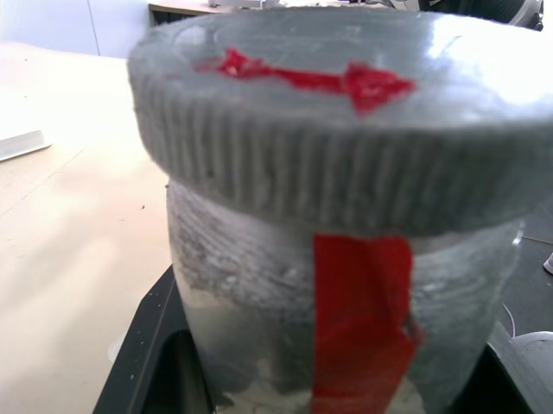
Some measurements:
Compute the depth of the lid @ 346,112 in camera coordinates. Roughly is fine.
Roughly 0.05 metres from the viewpoint.
